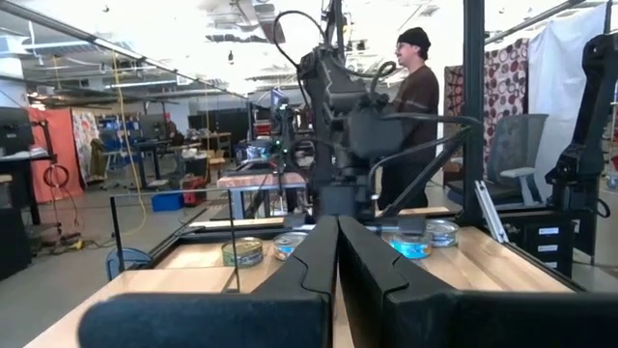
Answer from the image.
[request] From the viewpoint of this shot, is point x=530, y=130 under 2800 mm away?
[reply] yes
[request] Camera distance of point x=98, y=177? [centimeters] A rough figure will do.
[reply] 455 cm
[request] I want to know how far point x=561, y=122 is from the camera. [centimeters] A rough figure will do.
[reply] 218 cm
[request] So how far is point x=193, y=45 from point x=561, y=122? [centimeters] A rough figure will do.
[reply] 427 cm
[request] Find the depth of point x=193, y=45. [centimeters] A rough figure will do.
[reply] 434 cm
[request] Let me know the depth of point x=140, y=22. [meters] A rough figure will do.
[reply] 4.18 m
